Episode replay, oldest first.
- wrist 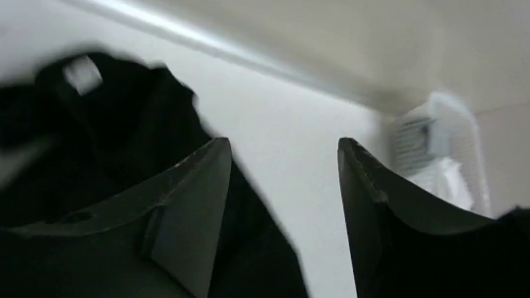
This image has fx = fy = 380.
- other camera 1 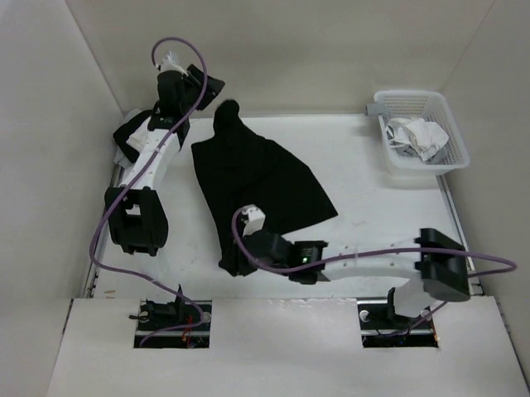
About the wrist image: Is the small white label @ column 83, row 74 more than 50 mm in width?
No.
